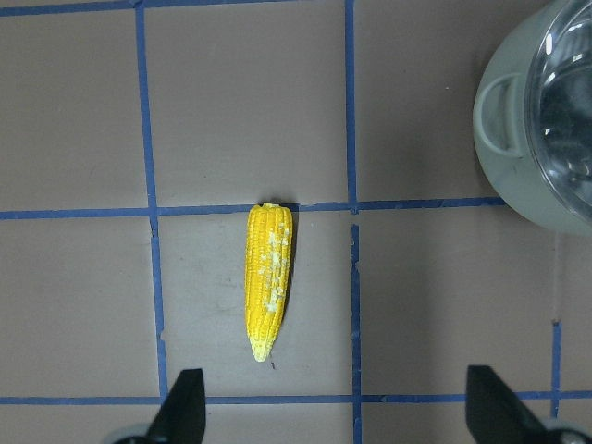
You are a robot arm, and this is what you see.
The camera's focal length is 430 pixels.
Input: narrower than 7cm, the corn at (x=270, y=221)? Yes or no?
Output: Yes
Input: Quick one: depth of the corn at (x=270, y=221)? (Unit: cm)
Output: The camera is 46.3cm from the corn at (x=270, y=221).
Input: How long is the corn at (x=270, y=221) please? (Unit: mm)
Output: 182mm end to end.
